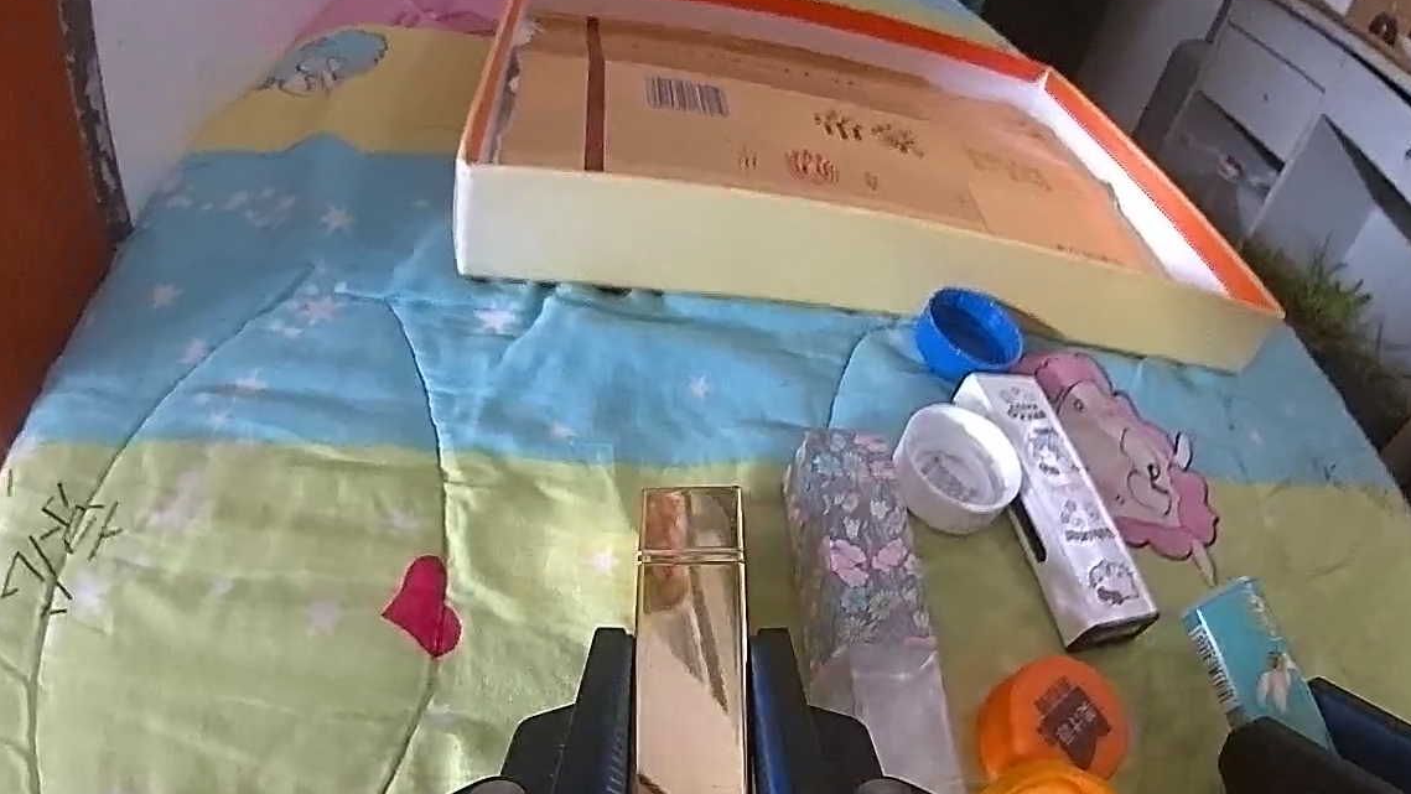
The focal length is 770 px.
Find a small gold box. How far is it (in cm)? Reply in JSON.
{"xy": [694, 764], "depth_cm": 10.4}
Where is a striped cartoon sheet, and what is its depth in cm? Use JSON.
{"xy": [309, 524], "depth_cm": 13.5}
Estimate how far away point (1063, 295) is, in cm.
21.6
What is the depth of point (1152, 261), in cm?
29.8
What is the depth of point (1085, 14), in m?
1.844
